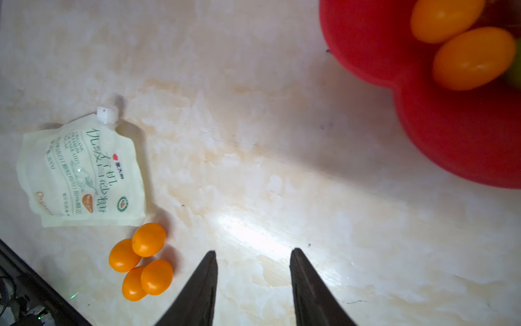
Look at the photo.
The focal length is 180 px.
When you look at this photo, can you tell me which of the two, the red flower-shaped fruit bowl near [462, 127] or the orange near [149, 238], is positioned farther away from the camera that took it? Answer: The orange.
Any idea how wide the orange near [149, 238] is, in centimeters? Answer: Somewhere near 3.3cm.
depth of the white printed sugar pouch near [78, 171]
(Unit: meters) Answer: Depth: 0.250m.
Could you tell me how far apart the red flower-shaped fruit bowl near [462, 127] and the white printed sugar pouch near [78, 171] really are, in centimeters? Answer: 38.9cm
